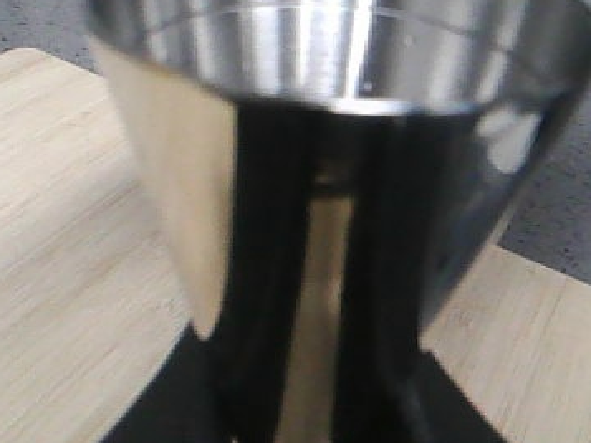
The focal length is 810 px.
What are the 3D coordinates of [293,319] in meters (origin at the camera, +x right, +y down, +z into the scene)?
(0.000, 0.009, 0.073)

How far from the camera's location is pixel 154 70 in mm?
61

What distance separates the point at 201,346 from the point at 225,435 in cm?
1.0

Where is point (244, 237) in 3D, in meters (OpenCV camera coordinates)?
(-0.004, 0.001, 0.067)

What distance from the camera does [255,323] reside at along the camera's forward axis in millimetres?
74

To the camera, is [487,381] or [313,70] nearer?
[313,70]

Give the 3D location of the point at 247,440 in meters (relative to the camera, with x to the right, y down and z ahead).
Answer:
(-0.005, 0.021, 0.082)

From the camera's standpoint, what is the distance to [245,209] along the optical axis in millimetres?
65

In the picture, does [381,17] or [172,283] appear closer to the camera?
[381,17]

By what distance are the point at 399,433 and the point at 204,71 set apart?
0.148ft

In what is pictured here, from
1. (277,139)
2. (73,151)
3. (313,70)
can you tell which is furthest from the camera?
(73,151)

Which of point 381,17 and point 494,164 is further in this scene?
point 381,17

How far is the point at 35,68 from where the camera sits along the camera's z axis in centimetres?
33.2

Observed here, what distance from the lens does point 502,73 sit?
0.333 ft

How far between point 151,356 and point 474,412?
0.501ft

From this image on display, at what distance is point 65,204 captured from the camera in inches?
10.55

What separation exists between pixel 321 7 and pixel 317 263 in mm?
47

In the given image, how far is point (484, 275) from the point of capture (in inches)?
10.79

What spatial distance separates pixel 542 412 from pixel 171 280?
4.39 inches

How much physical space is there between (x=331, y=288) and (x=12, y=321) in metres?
0.177

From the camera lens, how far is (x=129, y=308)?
237 millimetres

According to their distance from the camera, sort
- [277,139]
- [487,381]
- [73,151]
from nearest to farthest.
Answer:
[277,139]
[487,381]
[73,151]

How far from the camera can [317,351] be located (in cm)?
7.5
